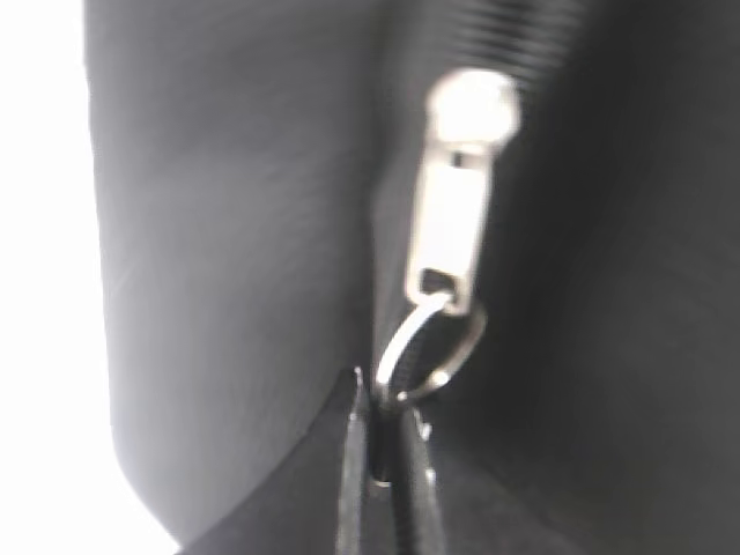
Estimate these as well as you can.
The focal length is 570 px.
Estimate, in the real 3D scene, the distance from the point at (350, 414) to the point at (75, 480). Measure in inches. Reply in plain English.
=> Taking depth into account, the point at (350, 414) and the point at (75, 480) are 5 in apart.
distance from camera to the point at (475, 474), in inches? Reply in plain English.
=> The point at (475, 474) lies at roughly 3 in from the camera.
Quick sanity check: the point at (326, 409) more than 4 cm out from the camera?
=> yes
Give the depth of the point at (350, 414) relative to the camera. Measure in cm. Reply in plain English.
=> Along the camera's viewing axis, the point at (350, 414) is 10 cm out.
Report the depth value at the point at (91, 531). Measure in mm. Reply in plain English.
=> The distance from the camera to the point at (91, 531) is 162 mm.
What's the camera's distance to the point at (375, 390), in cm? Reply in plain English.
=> The camera is separated from the point at (375, 390) by 11 cm.
